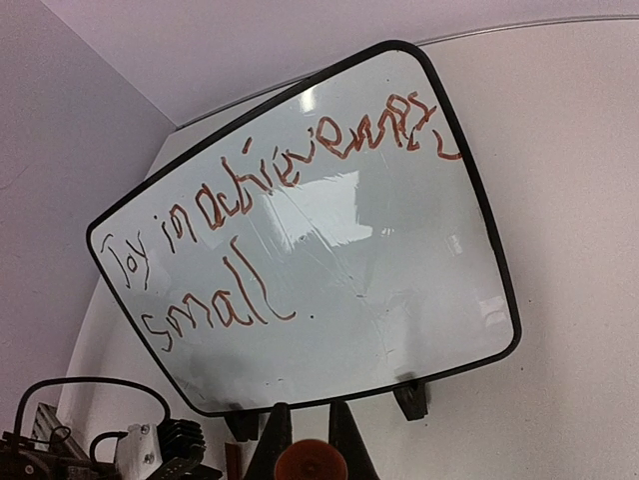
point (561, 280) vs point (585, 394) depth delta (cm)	4.7
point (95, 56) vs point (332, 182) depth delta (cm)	44.3
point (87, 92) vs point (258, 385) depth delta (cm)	36.7
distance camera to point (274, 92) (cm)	59.8
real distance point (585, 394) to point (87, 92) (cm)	95.8
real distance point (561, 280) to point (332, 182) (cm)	19.4
